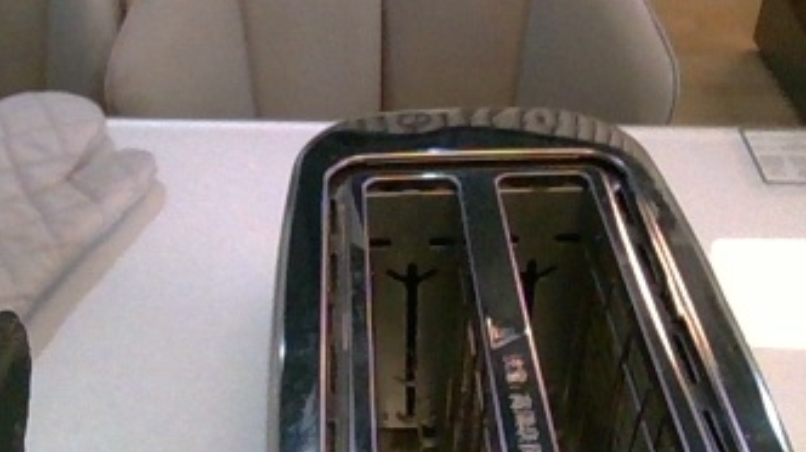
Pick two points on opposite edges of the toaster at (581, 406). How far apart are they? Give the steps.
Actual size ~ 15.0 cm
Edges: (271, 410), (774, 404)
Apparent size = sqrt((774 - 271)**2 + (410 - 404)**2) = 503 px
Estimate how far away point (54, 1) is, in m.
0.910
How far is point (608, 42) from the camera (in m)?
0.837
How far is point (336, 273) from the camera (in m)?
0.343
